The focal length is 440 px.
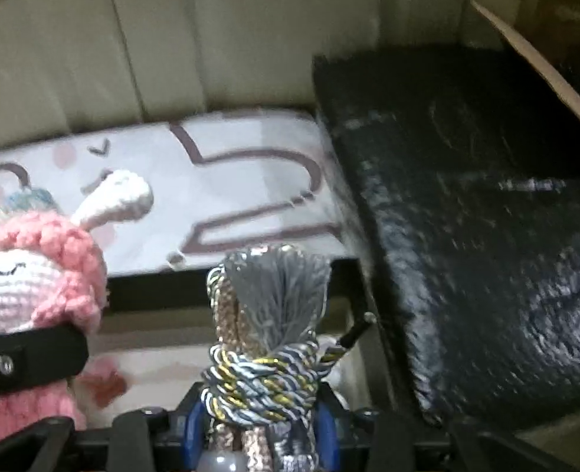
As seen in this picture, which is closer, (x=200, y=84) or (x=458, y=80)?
(x=458, y=80)

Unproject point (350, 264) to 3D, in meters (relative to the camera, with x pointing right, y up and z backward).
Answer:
(0.039, -0.018, -0.282)

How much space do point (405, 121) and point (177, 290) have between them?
21.7 cm

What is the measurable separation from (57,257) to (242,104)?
370 mm

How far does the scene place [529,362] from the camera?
0.220 m

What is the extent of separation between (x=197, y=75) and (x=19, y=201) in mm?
222

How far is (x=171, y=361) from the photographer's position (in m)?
0.295

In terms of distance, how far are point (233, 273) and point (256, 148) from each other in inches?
13.60

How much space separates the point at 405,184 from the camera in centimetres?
29.9

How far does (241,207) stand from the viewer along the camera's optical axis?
0.393 metres

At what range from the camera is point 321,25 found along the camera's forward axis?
41.0cm

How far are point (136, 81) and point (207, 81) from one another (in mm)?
77

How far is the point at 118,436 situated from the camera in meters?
0.077

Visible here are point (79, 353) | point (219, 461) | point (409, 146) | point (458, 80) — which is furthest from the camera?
point (458, 80)

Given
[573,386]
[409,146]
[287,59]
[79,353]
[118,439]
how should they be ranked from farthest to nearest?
[287,59]
[409,146]
[573,386]
[79,353]
[118,439]

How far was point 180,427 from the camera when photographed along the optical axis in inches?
3.75

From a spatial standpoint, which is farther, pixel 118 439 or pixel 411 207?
pixel 411 207

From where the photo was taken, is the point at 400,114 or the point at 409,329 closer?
the point at 409,329

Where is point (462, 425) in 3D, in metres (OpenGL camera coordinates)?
(0.038, -0.040, -0.084)

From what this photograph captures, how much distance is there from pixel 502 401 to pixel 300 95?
0.375 meters

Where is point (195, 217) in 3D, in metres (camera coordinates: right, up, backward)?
(-0.083, 0.017, -0.385)

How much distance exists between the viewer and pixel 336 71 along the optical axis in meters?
0.393

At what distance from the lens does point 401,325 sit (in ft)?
0.805
